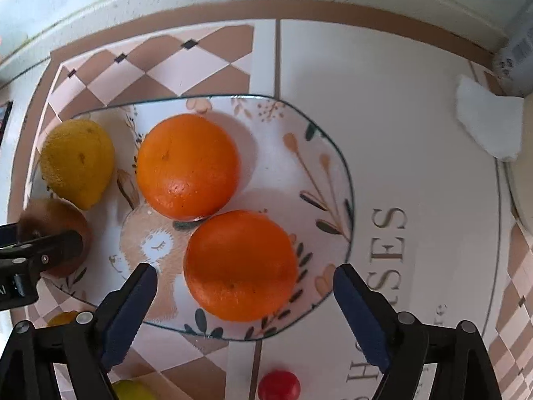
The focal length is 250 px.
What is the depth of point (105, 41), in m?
0.221
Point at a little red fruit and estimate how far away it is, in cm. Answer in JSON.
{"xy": [278, 386], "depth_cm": 13.4}
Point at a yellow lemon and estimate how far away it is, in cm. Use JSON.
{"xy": [77, 161], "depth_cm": 13.3}
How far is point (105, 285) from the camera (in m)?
0.169
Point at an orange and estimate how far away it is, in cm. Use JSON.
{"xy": [186, 167], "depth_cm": 12.4}
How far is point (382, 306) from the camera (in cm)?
7.3
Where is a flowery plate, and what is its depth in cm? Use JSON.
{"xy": [337, 163], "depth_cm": 13.9}
